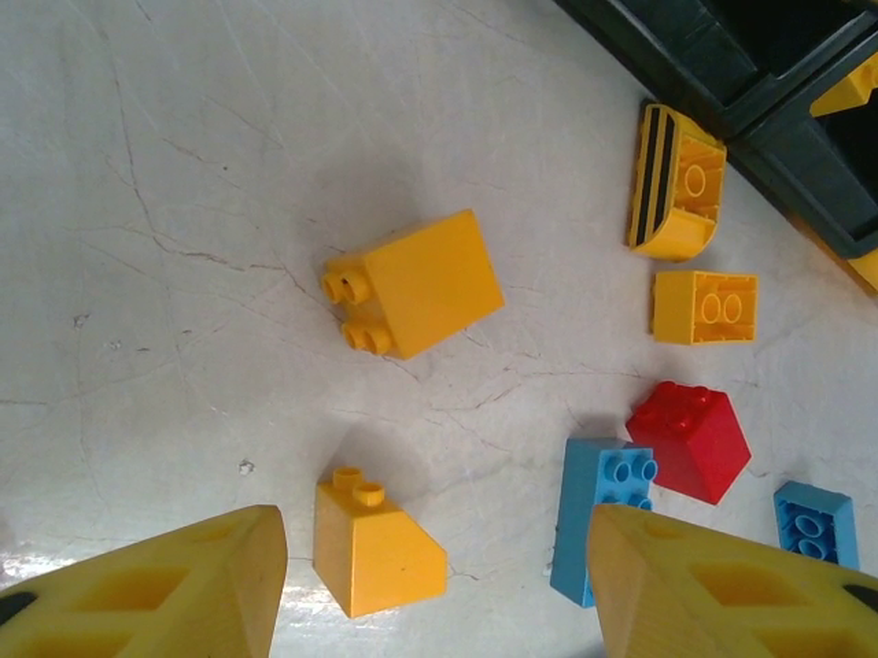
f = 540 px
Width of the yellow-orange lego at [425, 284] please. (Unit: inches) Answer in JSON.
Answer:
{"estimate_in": 1.3}
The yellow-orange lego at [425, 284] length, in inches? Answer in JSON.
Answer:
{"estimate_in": 1.8}
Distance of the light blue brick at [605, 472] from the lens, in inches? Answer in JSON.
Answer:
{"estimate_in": 8.3}
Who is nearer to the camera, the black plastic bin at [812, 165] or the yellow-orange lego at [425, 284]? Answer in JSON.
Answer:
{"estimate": "yellow-orange lego"}
